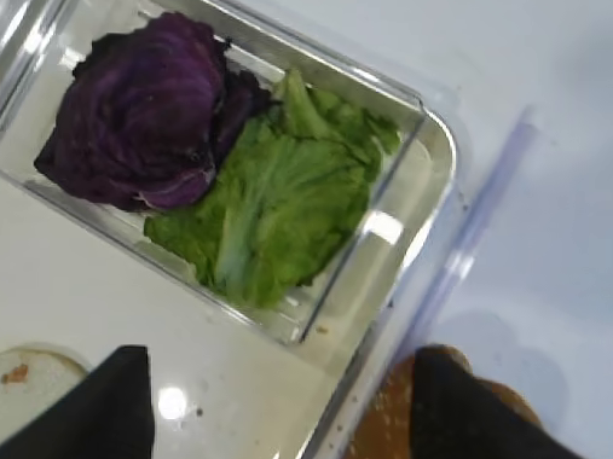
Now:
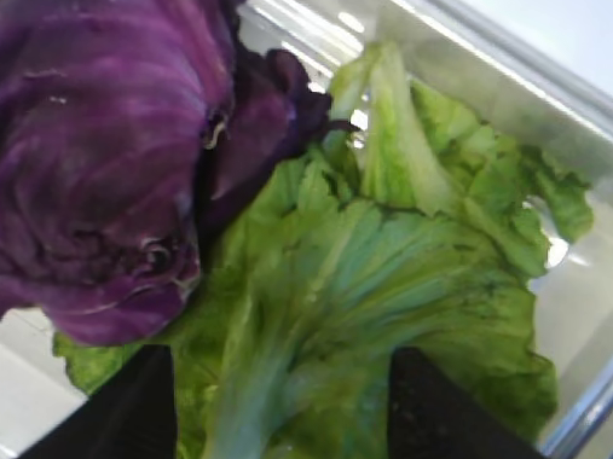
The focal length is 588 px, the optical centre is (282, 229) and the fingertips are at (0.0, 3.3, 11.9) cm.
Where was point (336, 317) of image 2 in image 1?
[278, 188]
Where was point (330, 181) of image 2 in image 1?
[271, 128]
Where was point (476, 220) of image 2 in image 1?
[339, 139]
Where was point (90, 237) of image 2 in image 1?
[165, 154]
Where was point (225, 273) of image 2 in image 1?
[226, 173]
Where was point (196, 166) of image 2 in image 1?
[210, 121]
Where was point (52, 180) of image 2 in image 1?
[148, 133]
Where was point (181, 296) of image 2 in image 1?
[206, 180]
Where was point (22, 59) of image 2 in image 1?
[133, 82]
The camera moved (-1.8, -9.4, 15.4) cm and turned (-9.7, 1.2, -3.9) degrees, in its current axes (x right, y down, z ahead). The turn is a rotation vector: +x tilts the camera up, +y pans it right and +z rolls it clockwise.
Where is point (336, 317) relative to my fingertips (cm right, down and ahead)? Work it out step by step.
Same point in image 1: (278, 188)
Lens distortion: small
With the camera's turn undone = (278, 188) rotated by (9.7, -1.2, 3.9) degrees = (272, 85)
Disparity in y = 85 - 317 = -232 px
Pixels from centre = 85 - 229 = -144 px
Depth = (focal length * move down - pixels from centre * move ahead) / disparity = (588 * (-9.4) - (-144) * 15.4) / (-232) = (-5527.2 - (-2217.6)) / (-232) = -3309.6 / (-232) = 14.3 cm
Right of the camera = (x - centre x) * depth / focal length = (336 - 282) * 14.3 / 588 = 1.3 cm
Down from the camera = (y - centre y) * depth / focal length = (317 - 229) * 14.3 / 588 = 2.1 cm
From the fingertips = (right, down, depth) - fingertips = (1.3, 2.1, 14.3) - (0.0, 3.3, 11.9) = (1.3, -1.2, 2.4) cm
Between the fingers? no
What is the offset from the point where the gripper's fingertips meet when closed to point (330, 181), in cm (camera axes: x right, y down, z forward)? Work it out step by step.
Same point in image 1: (271, 128)
Lens distortion: small
With the camera's turn undone = (271, 128) rotated by (9.7, -1.2, 3.9) degrees = (269, 20)
Disparity in y = 20 - 181 = -161 px
Pixels from centre = 20 - 229 = -209 px
Depth = (focal length * move down - pixels from centre * move ahead) / disparity = (588 * (-9.4) - (-209) * 15.4) / (-161) = (-5527.2 - (-3218.6)) / (-161) = -2308.6 / (-161) = 14.3 cm
Right of the camera = (x - centre x) * depth / focal length = (330 - 282) * 14.3 / 588 = 1.2 cm
Down from the camera = (y - centre y) * depth / focal length = (181 - 229) * 14.3 / 588 = -1.2 cm
From the fingertips = (right, down, depth) - fingertips = (1.2, -1.2, 14.3) - (0.0, 3.3, 11.9) = (1.2, -4.5, 2.4) cm
Between the fingers? no
